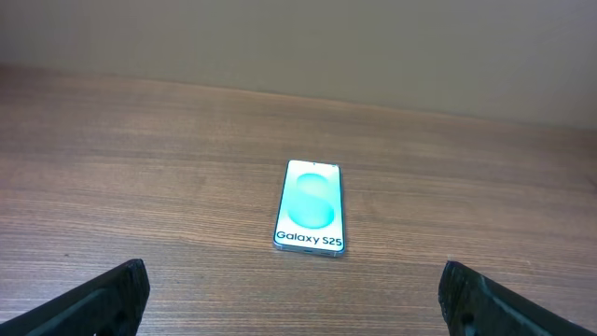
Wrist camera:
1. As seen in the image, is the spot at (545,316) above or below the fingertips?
Below.
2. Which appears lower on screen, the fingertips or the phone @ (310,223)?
The fingertips.
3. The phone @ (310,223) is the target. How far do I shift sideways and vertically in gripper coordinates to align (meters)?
Right 0.012 meters, down 0.114 meters.
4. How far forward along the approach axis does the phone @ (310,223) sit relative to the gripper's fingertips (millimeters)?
184 millimeters.
